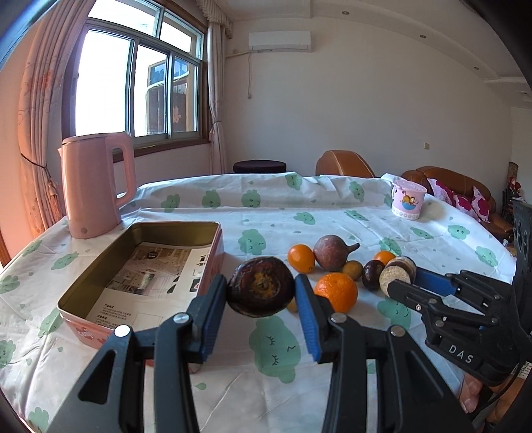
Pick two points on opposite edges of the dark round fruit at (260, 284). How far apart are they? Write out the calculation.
True span ≈ 3.6 cm
Opposite edges: (260, 256), (260, 317)
Apparent span = 317 - 256 = 61 px
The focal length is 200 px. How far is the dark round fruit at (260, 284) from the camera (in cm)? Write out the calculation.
Distance = focal length · true span / apparent span = 200 · 3.6 / 61 = 11.8 cm
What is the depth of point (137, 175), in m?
1.24
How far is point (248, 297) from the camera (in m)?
0.11
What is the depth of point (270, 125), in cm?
233.5
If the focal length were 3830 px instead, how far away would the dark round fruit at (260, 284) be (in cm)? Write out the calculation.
Distance = focal length · true span / apparent span = 3830 · 3.6 / 61 = 226.0 cm
